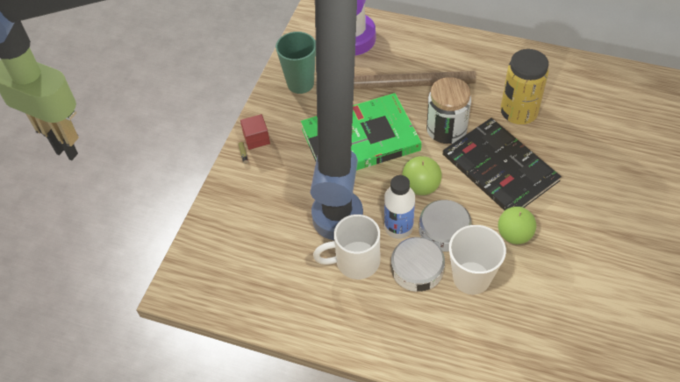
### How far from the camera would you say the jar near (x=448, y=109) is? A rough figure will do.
133 centimeters.

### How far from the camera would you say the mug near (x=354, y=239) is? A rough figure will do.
129 centimeters.

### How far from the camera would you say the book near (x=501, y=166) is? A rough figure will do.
136 centimeters.

